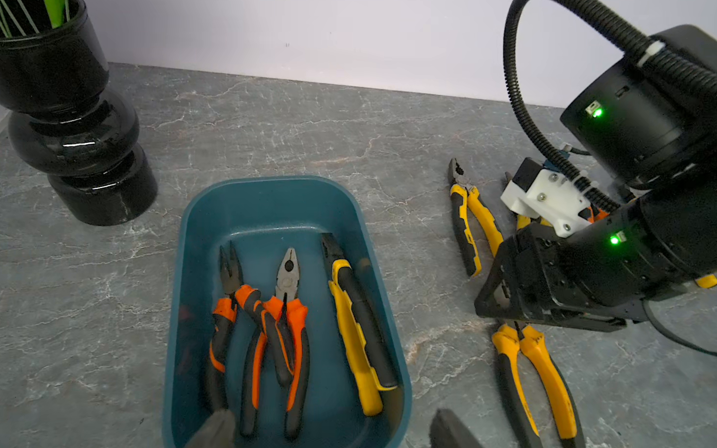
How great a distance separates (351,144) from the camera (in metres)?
0.49

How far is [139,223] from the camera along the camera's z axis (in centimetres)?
34.3

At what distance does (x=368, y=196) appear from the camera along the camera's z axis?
430mm

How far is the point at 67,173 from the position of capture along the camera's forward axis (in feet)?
0.92

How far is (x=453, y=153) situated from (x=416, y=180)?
9.1 cm

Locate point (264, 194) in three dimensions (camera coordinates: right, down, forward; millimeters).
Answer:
(-99, -28, 335)

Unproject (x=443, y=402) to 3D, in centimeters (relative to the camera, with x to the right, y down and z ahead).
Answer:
(7.4, 14.9, 29.4)

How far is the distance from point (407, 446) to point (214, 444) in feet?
0.77

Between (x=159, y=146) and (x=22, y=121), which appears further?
(x=159, y=146)

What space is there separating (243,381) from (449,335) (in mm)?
200

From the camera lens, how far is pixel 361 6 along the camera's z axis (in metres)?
0.52

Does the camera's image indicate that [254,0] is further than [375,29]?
No

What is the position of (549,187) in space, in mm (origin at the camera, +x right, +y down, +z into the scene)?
(165, -29, 309)

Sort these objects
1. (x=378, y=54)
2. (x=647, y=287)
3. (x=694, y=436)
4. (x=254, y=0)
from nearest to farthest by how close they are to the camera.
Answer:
(x=647, y=287)
(x=694, y=436)
(x=254, y=0)
(x=378, y=54)

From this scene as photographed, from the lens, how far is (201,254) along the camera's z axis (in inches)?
11.76

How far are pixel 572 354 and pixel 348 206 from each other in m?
0.26

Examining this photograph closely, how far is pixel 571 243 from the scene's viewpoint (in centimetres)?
26.0

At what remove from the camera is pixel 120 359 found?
0.26 m

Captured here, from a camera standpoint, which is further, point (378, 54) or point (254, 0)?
point (378, 54)

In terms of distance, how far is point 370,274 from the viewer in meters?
0.29

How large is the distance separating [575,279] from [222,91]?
512mm

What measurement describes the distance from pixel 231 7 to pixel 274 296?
0.44 meters

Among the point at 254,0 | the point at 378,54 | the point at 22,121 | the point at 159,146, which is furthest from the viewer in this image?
the point at 378,54
